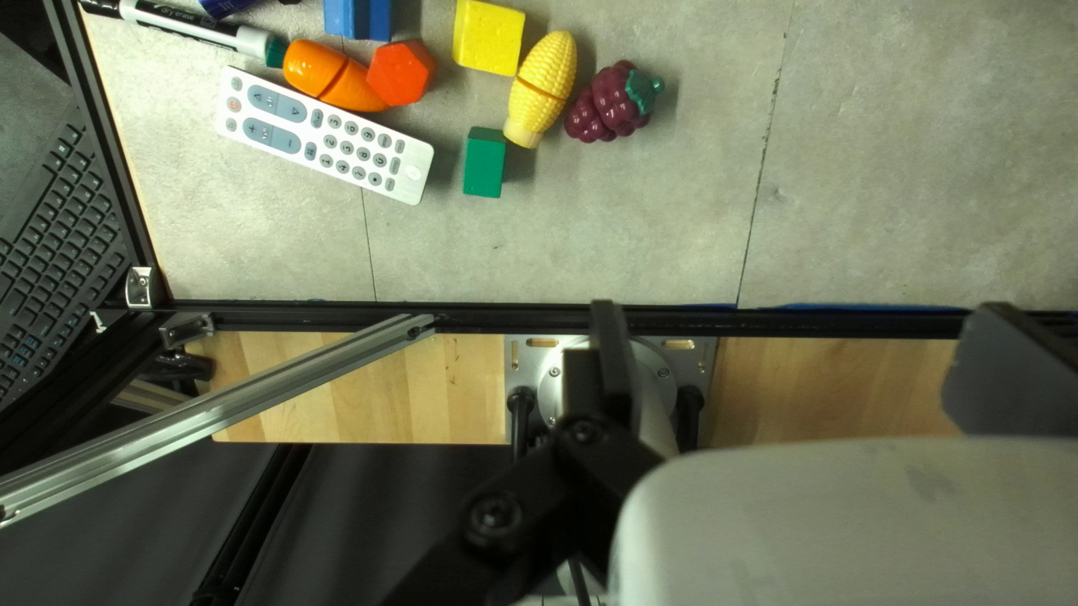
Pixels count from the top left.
width of the remote in scene = 4.6cm
object length the remote = 14.9cm
range the yellow block @ (488, 26) to the remote @ (278, 120) = 16.1cm
the yellow block @ (488, 26) distance from viewpoint = 38.2cm
